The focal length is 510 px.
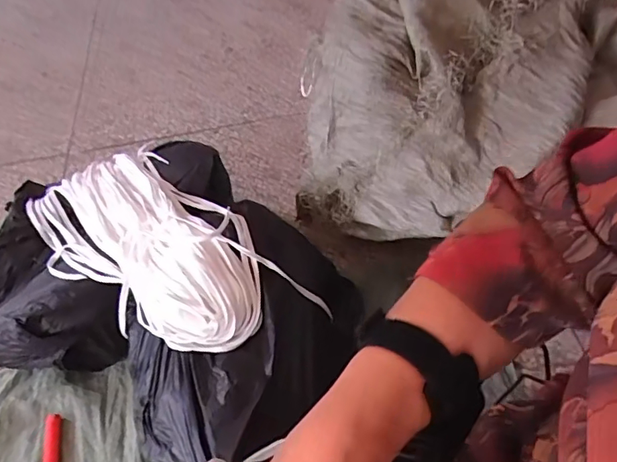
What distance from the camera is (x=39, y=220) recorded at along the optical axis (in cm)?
88.1

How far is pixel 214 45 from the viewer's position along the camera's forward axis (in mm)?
1543

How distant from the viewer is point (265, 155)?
122.6 cm

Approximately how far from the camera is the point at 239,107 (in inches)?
53.04

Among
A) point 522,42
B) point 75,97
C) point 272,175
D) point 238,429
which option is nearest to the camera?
point 238,429

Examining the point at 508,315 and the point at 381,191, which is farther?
the point at 381,191

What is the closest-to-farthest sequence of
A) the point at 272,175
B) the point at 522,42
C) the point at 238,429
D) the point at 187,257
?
the point at 238,429, the point at 187,257, the point at 522,42, the point at 272,175

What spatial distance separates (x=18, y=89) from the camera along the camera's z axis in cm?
147.4

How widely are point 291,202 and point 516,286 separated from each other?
34.00 inches

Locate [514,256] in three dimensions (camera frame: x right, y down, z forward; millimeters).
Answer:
(114, 14, 281)

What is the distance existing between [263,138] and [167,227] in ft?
1.847

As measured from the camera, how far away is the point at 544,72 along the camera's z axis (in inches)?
30.21

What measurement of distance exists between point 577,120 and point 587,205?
558 millimetres

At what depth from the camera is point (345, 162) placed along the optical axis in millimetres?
868

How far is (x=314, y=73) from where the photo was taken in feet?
3.181

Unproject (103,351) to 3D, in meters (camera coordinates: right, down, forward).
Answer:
(-0.335, 0.197, 0.844)

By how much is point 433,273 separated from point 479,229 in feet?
0.122

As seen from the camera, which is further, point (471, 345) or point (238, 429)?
point (238, 429)

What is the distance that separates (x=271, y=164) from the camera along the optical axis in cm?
120.6

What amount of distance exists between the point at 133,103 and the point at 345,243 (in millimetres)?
766

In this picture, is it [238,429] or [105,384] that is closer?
[238,429]

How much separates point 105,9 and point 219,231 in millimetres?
1348

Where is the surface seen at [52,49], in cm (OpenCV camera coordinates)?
(-77.2, -54.9, 156.8)
